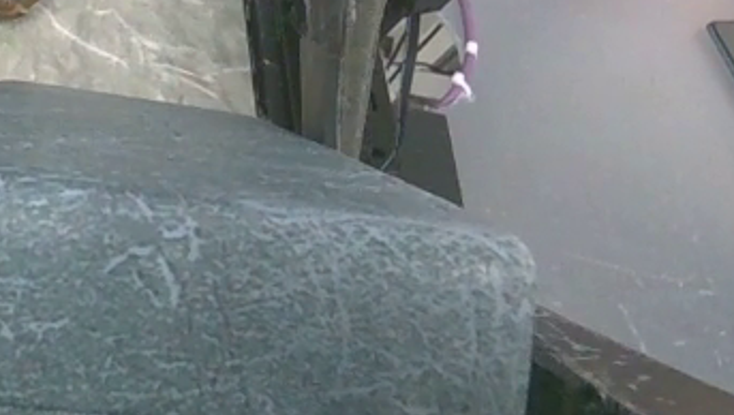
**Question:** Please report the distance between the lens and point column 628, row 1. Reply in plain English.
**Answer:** Relative to the camera, point column 628, row 1 sits at a depth of 77.4 centimeters.

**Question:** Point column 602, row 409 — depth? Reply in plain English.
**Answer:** Along the camera's viewing axis, point column 602, row 409 is 8.8 centimeters out.

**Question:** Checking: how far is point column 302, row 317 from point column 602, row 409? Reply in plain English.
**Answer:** The real-world distance between point column 302, row 317 and point column 602, row 409 is approximately 3.0 centimeters.

